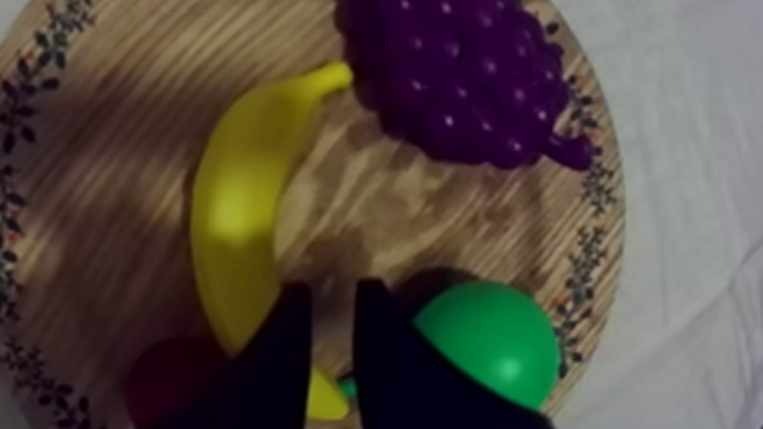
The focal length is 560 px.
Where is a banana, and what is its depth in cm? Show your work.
Position in the image: (258, 136)
Opposite edges: (208, 317), (290, 80)
Apparent span = sqrt((290 - 208)^2 + (317 - 80)^2) = 251 px
Physical span: about 10.4 cm
Distance = focal length * physical span / apparent span = 560 * 10.4 / 251 = 23.2 cm
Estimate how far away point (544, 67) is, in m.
0.212
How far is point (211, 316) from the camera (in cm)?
22.4
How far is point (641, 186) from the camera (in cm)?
28.5
